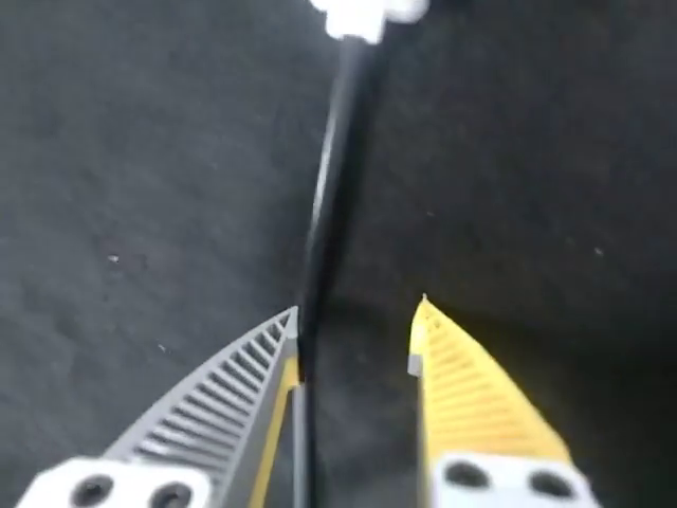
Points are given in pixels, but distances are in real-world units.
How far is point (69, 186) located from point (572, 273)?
0.138 meters

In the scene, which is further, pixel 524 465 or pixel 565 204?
pixel 565 204

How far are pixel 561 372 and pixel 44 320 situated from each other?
0.479ft

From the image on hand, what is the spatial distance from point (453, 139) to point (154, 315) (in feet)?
0.313

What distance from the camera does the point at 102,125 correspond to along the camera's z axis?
5.26 inches

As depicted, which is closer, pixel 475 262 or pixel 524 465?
pixel 524 465

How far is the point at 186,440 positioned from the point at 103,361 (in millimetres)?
73

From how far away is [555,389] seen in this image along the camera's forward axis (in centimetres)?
12.6

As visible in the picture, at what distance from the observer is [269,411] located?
0.097 meters

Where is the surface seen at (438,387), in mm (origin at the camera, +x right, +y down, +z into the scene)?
(22, 28, 95)

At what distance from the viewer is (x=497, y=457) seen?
0.075m

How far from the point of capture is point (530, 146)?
0.389 feet

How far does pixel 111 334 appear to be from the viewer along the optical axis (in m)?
0.141

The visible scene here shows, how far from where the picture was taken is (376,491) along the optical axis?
134 millimetres

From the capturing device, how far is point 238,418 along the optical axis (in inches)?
3.50

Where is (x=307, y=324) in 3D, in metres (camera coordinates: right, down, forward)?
(-0.005, 0.021, 0.133)

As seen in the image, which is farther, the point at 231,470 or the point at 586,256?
the point at 586,256
